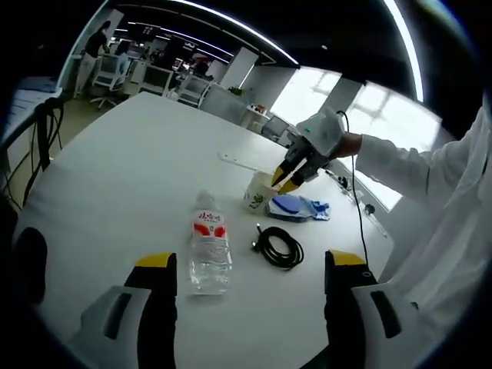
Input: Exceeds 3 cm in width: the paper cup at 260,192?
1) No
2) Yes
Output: 2)
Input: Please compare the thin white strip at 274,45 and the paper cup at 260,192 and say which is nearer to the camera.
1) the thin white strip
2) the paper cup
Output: 2)
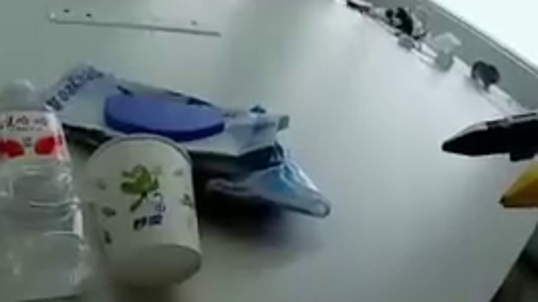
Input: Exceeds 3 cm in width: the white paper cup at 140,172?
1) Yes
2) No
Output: 1)
